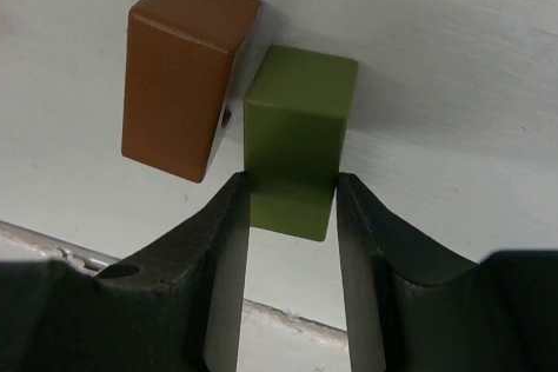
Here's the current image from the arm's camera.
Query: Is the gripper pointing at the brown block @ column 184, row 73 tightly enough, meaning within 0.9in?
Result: no
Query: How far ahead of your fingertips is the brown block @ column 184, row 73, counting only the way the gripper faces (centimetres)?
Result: 1.0
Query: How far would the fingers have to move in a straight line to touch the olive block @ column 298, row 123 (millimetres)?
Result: 26
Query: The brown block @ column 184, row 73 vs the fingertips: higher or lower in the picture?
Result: higher
